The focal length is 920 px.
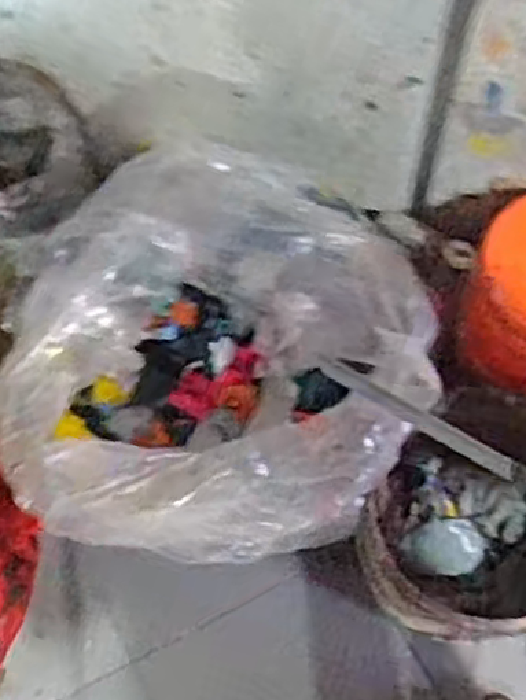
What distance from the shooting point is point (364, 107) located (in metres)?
1.350

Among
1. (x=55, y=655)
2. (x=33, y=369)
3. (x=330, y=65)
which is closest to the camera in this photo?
(x=33, y=369)

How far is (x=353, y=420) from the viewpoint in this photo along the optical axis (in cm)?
108.0

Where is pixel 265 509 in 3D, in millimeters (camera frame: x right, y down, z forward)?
(3, 197, 1113)

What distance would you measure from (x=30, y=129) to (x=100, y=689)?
930 millimetres

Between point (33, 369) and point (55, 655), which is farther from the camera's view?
point (55, 655)

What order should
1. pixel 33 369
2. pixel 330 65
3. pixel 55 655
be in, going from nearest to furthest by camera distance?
pixel 33 369 < pixel 330 65 < pixel 55 655

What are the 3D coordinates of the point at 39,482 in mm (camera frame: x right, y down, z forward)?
(-267, 159, 1088)

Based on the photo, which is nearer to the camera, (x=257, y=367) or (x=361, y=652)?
(x=257, y=367)

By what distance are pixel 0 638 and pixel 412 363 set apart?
0.851m

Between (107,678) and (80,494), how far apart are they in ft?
1.627

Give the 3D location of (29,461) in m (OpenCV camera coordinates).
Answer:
(-0.279, 0.135, 1.089)

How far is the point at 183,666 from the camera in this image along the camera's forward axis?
56.79 inches

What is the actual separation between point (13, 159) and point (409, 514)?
0.898m

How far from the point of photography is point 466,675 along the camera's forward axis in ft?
4.563

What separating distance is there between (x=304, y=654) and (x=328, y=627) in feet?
0.188

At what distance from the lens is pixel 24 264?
4.498ft

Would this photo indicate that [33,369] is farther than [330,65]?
No

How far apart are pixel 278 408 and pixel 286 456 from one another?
4.49 inches

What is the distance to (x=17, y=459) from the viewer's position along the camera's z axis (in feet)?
3.626

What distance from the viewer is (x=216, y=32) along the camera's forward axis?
52.80 inches

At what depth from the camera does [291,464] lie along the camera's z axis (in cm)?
108.7

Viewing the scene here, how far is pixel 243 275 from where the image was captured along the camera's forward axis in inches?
47.48
